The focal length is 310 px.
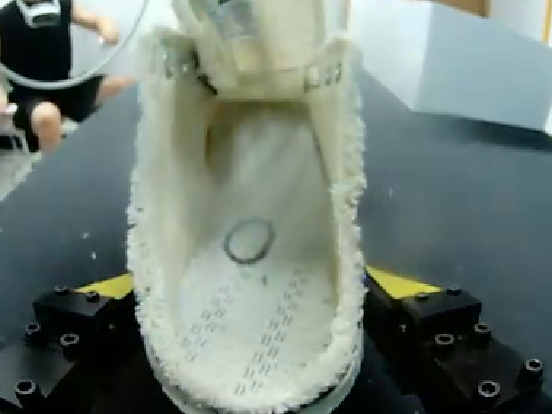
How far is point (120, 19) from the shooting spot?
1.245m

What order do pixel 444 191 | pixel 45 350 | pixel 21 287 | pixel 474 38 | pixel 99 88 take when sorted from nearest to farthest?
1. pixel 45 350
2. pixel 21 287
3. pixel 444 191
4. pixel 474 38
5. pixel 99 88

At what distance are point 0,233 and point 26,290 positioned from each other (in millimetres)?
61

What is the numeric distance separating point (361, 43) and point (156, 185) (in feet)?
1.843

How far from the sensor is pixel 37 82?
0.907m

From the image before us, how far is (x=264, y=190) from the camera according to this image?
0.166m

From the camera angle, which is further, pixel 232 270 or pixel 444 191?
pixel 444 191

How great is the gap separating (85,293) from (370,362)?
0.338 ft

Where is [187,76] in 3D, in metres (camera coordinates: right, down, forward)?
(-0.041, -0.059, 0.129)

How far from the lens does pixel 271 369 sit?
0.093m

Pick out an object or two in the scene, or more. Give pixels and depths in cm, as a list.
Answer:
- shoe (252, 215): 15.7 cm

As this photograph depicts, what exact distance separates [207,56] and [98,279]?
0.124 meters

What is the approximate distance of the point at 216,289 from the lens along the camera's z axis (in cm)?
12.0

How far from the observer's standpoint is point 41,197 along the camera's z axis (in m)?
0.172

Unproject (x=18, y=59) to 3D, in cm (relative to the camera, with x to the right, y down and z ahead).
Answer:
(-101.4, -53.8, 78.5)

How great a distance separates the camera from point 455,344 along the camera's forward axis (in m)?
0.065

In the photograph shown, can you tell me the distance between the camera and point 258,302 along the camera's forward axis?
11.6 centimetres

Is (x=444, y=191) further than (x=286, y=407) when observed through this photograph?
Yes
